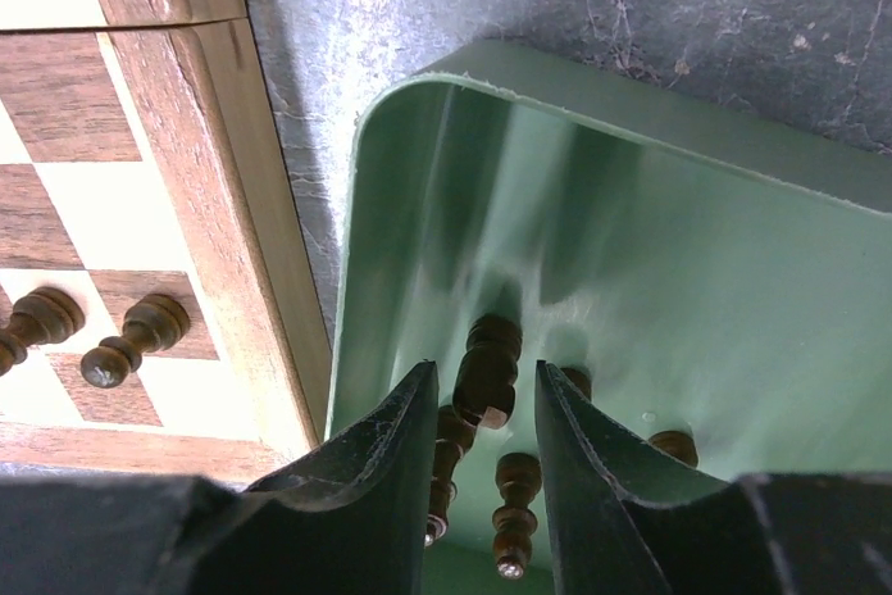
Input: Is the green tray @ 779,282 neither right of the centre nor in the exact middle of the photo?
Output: no
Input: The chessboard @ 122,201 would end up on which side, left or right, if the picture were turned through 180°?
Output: right
